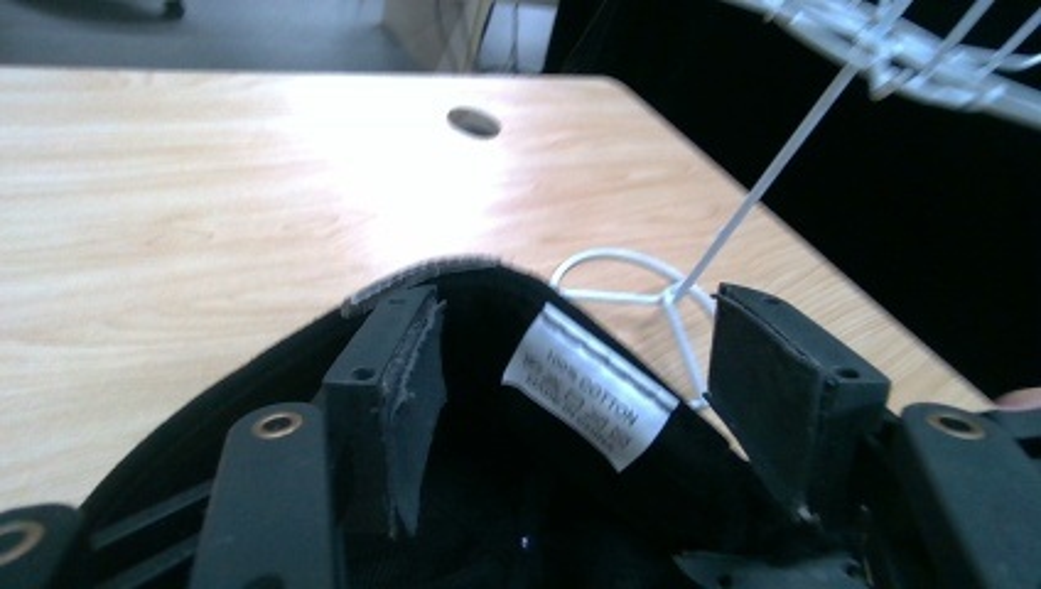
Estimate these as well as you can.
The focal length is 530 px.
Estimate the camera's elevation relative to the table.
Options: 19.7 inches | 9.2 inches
9.2 inches
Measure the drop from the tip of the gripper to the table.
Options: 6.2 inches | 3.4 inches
6.2 inches
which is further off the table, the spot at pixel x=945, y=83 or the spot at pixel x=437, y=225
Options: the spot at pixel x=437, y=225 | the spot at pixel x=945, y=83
the spot at pixel x=945, y=83
